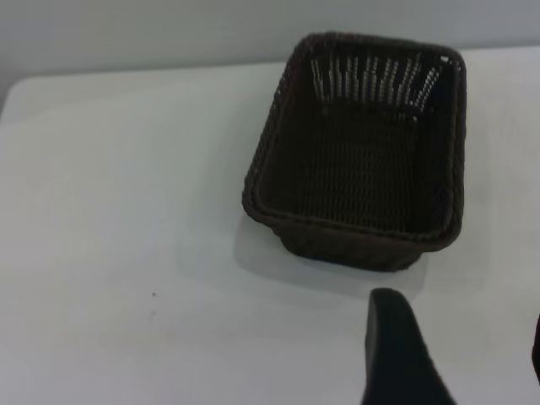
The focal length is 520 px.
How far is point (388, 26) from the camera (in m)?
0.726
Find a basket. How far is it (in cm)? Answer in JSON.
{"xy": [362, 160], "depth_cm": 61.4}
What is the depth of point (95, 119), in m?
0.675
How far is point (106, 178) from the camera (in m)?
0.613
